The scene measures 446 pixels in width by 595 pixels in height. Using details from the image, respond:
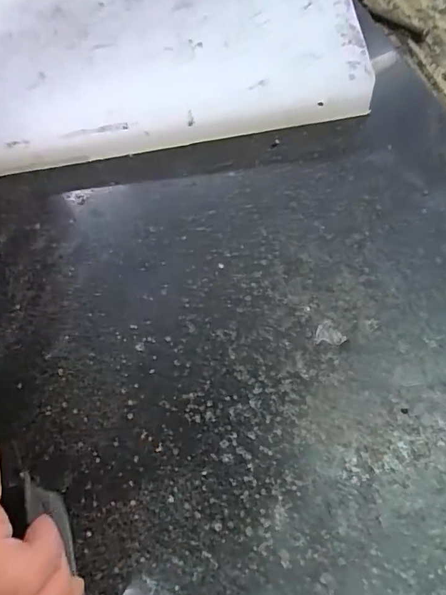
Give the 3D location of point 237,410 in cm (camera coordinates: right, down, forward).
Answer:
(0.7, 5.3, 19.3)

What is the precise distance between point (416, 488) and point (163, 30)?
0.284 m

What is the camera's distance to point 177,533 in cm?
18.1

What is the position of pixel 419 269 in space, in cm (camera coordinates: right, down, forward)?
(10.0, -1.4, 20.0)

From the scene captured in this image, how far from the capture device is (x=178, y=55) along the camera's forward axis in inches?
9.52

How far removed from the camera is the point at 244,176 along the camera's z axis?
0.779ft

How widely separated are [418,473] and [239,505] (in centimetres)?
7.9

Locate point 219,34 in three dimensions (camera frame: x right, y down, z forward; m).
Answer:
(-0.001, -0.158, 0.241)

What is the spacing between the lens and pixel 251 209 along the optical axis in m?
0.226

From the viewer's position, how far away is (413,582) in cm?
16.1

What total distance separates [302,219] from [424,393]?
10.6 cm

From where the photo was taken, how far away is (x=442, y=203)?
0.208 meters

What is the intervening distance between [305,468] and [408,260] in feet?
0.373

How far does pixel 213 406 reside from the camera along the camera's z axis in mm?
195

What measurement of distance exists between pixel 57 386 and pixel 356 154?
207 millimetres

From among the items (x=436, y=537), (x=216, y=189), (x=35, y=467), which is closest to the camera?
(x=436, y=537)

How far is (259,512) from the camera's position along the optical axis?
0.585ft

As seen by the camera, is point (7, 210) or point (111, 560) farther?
point (7, 210)

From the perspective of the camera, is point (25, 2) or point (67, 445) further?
point (25, 2)

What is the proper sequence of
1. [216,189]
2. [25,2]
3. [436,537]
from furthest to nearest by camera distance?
[25,2] > [216,189] > [436,537]

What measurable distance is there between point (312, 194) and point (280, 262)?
44mm

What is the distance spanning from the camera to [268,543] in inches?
6.86

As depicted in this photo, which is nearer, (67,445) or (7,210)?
(67,445)
